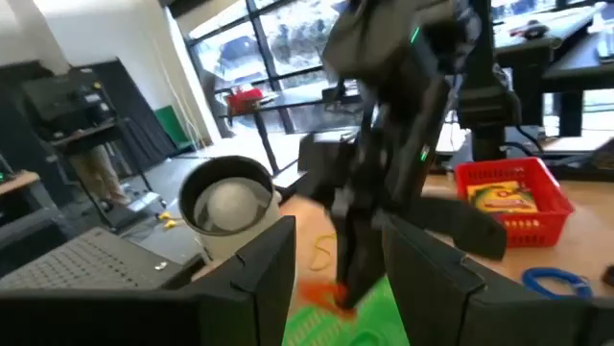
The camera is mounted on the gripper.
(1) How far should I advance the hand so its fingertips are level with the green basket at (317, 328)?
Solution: about 18 cm
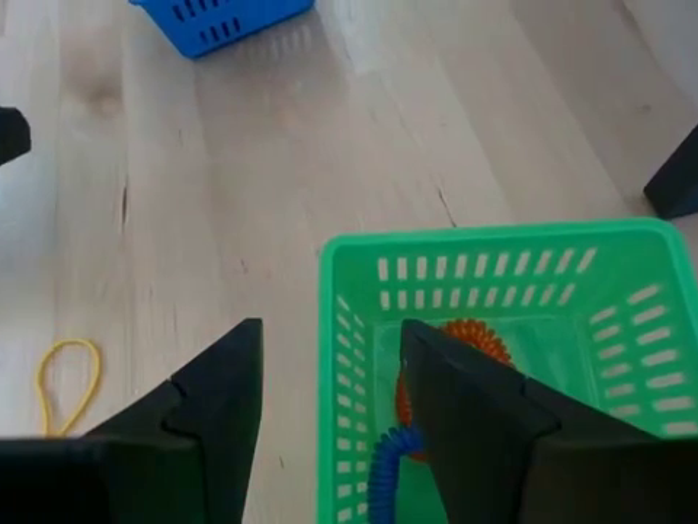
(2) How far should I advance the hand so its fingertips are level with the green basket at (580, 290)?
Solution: about 7 cm
